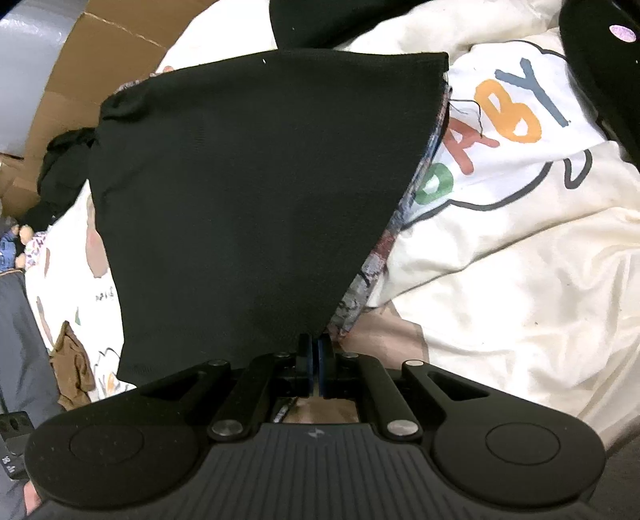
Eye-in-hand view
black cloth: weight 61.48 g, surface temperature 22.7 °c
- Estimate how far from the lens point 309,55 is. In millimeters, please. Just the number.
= 164
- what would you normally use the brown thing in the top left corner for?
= it's a cardboard box, normally used for storing or shipping things.
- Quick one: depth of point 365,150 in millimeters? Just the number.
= 151
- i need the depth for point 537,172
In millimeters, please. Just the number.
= 117
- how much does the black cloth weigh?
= the black cloth weighs 61.48 g.
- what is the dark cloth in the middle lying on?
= it's lying on rumpled cream fabric with printed designs.
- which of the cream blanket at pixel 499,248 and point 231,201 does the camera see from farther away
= point 231,201
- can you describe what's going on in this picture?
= a black gripper is reaching over a rumpled pile of fabric, with a dark piece of cloth right in front of it. around it there's cream fabric with colorful letters and cartoon-like outlines. a cardboard box sits in the upper left corner.
